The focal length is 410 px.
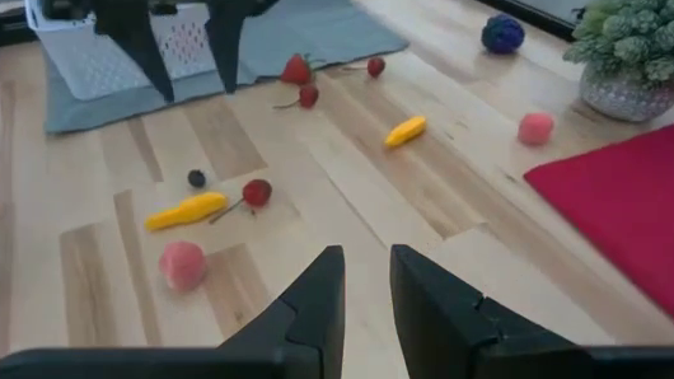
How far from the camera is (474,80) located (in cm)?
50.9

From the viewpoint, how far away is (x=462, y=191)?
365mm

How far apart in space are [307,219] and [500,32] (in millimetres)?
393

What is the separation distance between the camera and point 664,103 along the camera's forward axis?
41.4 centimetres

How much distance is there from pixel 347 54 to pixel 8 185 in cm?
40.1

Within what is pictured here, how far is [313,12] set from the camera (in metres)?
0.646

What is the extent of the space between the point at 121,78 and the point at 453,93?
1.236 feet

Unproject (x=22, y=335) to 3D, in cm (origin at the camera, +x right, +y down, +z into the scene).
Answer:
(-20.0, 9.3, 25.5)

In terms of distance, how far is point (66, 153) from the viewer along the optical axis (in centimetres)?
38.5

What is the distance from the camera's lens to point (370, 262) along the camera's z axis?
1.005 feet

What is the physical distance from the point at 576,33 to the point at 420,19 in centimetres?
25.9

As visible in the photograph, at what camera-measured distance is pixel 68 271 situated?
290 millimetres

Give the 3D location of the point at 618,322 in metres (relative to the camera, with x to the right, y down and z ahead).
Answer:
(0.189, 0.089, 0.277)

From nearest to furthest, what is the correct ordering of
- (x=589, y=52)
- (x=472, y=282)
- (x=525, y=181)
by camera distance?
(x=472, y=282)
(x=525, y=181)
(x=589, y=52)

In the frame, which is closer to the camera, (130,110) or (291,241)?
(291,241)

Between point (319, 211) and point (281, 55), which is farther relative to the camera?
point (281, 55)

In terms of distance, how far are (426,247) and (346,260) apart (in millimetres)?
63

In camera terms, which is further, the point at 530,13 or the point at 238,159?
the point at 530,13

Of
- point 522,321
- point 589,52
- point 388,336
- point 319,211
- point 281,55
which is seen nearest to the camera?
point 522,321

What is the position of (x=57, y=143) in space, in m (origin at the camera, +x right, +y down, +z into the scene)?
(-0.275, -0.046, 0.396)

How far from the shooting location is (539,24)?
24.97 inches

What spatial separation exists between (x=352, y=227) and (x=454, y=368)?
0.875 feet

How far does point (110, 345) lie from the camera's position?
252 millimetres
